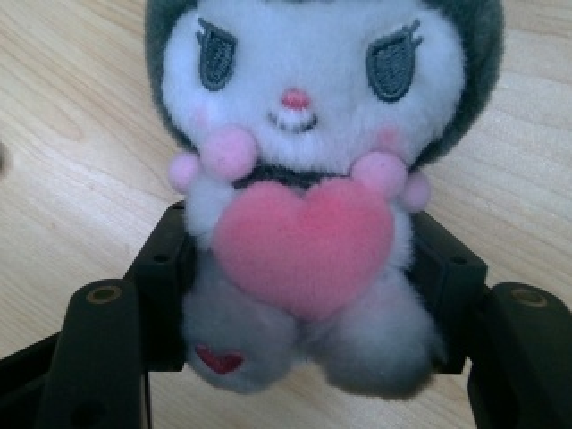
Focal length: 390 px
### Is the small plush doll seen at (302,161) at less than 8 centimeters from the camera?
Yes

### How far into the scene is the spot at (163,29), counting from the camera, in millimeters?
64

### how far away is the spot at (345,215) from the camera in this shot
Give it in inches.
2.2

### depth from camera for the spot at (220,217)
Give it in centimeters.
6.0

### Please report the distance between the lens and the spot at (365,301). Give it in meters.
0.060

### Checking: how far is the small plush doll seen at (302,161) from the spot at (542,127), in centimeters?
13.6

